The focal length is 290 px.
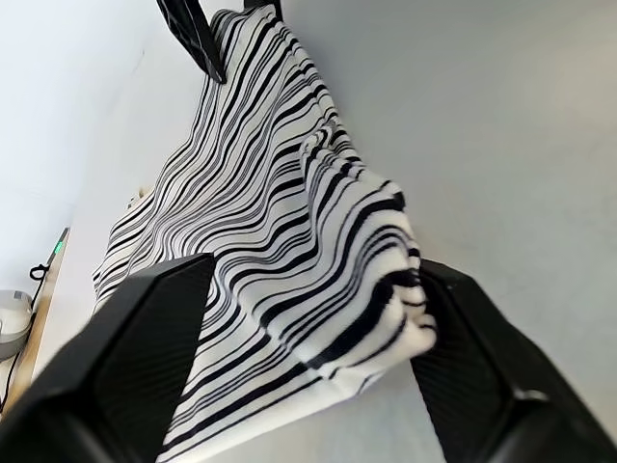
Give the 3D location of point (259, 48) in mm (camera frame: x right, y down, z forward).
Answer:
(-35, -138, 204)

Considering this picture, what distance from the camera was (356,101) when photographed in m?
0.151

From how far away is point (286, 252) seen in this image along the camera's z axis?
5.19 inches

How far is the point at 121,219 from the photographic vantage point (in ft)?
1.056

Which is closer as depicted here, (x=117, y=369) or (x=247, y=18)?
(x=117, y=369)

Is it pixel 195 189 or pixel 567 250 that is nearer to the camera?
pixel 567 250

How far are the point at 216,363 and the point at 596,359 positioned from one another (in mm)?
145

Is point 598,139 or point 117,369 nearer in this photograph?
point 117,369

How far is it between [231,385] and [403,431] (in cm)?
8.1

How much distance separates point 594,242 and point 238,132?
0.660 ft

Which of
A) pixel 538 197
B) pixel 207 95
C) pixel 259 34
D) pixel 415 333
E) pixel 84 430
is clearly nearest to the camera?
pixel 84 430

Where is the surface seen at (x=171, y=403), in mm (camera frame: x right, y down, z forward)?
(-33, 38, 70)

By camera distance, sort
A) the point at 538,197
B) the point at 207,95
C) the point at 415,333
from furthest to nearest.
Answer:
the point at 207,95, the point at 538,197, the point at 415,333

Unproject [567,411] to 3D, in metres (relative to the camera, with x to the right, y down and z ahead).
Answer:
(0.038, 0.024, 0.042)

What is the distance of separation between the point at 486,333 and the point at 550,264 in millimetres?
49

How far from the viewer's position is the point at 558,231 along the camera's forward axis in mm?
88

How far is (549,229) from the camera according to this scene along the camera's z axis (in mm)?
89

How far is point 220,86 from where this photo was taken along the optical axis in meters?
0.237

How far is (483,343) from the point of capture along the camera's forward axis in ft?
0.180

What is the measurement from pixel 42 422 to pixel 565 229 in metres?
0.128

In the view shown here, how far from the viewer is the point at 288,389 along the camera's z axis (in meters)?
0.117

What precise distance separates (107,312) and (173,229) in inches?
7.56

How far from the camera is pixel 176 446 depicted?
148mm
